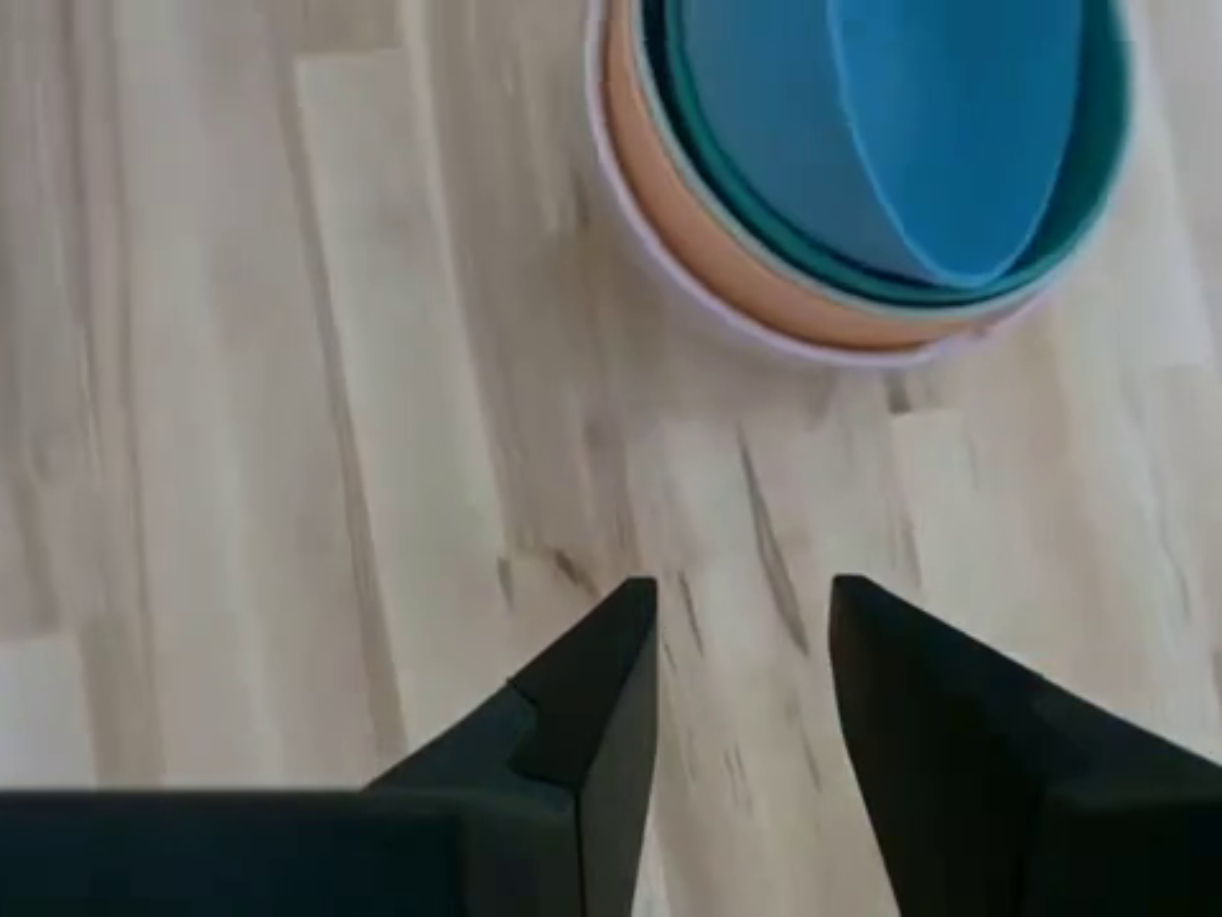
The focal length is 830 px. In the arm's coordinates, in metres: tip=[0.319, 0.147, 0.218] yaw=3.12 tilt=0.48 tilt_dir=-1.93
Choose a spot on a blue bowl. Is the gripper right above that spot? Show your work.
Blue bowl: at (940, 115)
Where the gripper would land: (595, 562)
Offset right in the image ≈ 0.099 m
Offset up in the image ≈ 0.141 m
Image right, in the arm's axes = (cos(yaw), sin(yaw)) = (cos(3.12), sin(3.12)) = (-1.000, 0.022)
Image up, in the arm's axes = (-sin(yaw), cos(yaw)) = (-0.022, -1.000)
Move = offset right × image right + offset up × image up = 0.099 × (-1.000, 0.022) + 0.141 × (-0.022, -1.000) = (-0.102, -0.139) m
New position = tip + move = (0.319, 0.147) + (-0.102, -0.139) = (0.217, 0.008) m
Distance to move = √((-0.102)² + (-0.139)²) = 0.172 m
Lined up (within 0.02 m)? 0.172 ≥ 0.02, so no
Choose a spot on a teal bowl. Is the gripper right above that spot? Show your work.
Teal bowl: at (721, 154)
Where the gripper would land: (595, 562)
Offset right in the image ≈ 0.025 m
Offset up in the image ≈ 0.116 m
Image right, in the arm's axes = (cos(yaw), sin(yaw)) = (cos(3.12), sin(3.12)) = (-1.000, 0.022)
Image up, in the arm's axes = (-sin(yaw), cos(yaw)) = (-0.022, -1.000)
Move = offset right × image right + offset up × image up = 0.025 × (-1.000, 0.022) + 0.116 × (-0.022, -1.000) = (-0.028, -0.115) m
New position = tip + move = (0.319, 0.147) + (-0.028, -0.115) = (0.291, 0.032) m
Distance to move = √((-0.028)² + (-0.115)²) = 0.118 m
Lined up (within 0.02 m)? 0.118 ≥ 0.02, so no
